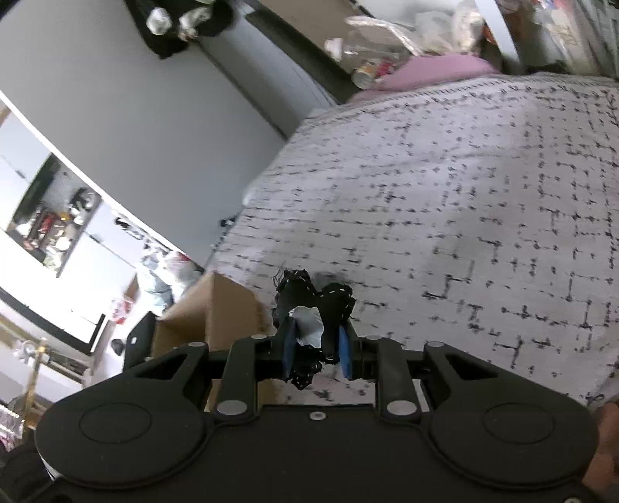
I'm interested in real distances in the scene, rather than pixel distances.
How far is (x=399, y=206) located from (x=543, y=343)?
237 mm

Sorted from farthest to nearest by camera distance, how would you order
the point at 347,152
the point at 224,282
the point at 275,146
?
1. the point at 275,146
2. the point at 347,152
3. the point at 224,282

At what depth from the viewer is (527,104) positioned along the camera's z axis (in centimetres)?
28.3

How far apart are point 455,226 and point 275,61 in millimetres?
1299

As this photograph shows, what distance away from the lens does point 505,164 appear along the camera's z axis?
270 mm

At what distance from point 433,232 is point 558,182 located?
157 mm

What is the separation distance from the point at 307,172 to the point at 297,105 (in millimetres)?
1068

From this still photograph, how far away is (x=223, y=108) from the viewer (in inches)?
55.02

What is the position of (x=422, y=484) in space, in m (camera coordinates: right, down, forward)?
(0.017, 0.038, 0.034)

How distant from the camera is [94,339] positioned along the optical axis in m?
2.29

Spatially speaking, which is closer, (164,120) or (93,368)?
(164,120)

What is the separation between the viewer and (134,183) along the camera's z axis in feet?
3.80

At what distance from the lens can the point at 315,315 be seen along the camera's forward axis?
0.13 metres

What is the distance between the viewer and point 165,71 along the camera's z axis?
1112 mm

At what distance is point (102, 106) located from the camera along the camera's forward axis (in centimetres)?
94.4

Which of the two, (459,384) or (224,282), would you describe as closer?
(459,384)

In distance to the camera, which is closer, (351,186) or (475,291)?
(475,291)

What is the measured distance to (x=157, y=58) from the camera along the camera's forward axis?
1.04 meters

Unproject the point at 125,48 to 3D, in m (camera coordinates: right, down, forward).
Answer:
(-0.957, -1.029, 0.911)

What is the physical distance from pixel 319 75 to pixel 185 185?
964 millimetres

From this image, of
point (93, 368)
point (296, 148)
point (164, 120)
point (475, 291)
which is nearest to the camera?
point (475, 291)

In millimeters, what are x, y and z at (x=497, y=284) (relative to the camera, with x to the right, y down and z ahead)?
(156, 26, 216)

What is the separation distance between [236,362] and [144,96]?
60.61 inches
